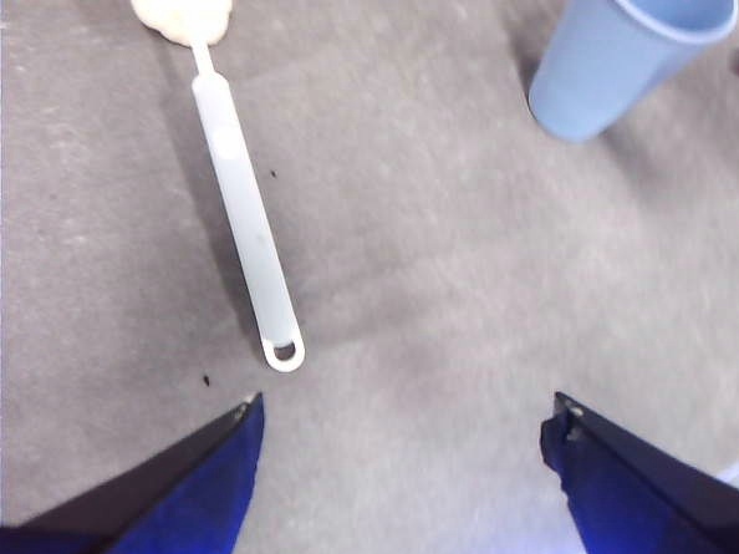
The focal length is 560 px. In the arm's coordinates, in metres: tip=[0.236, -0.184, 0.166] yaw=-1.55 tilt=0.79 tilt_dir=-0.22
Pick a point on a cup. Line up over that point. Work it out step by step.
Cup: at (612, 49)
Spot straight below the gripper: (333, 480)
Gap right in the image: about 0.122 m
Gap up in the image: about 0.205 m
Image right, in the arm's axes = (cos(yaw), sin(yaw)) = (cos(-1.55), sin(-1.55)) = (0.021, -1.000)
Image up, in the arm's axes = (-sin(yaw), cos(yaw)) = (1.000, 0.021)
Move = gap right * image right + gap up * image up = 0.122 * (0.021, -1.000) + 0.205 * (1.000, 0.021) = (0.208, -0.118) m
Target = tip + move = (0.236, -0.184) + (0.208, -0.118) = (0.444, -0.302) m
Length of the move = sqrt(0.208^2 + (-0.118)^2) = 0.239 m
Lined up before the move (within 0.02 m)? 0.239 >= 0.02, so no
